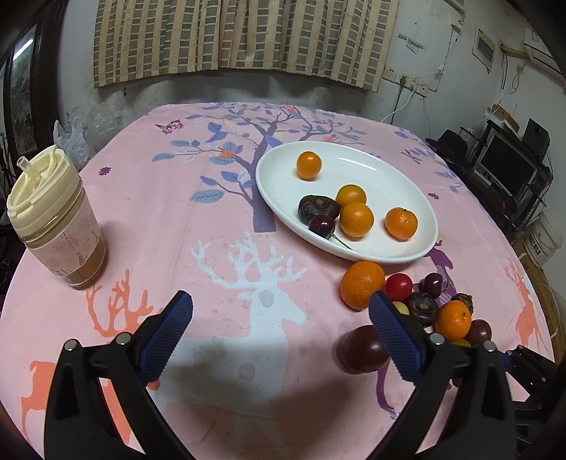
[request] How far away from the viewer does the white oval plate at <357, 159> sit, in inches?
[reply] 14 inches from the camera.
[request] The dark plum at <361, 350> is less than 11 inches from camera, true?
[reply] Yes
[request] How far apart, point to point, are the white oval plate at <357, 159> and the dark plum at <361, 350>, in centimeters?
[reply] It's about 32 centimeters.
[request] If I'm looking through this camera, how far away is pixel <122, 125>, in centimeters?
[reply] Roughly 86 centimeters from the viewpoint.
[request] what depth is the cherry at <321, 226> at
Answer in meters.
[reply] It's about 0.20 meters away.
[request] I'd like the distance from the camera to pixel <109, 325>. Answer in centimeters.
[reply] I'd estimate 13 centimeters.
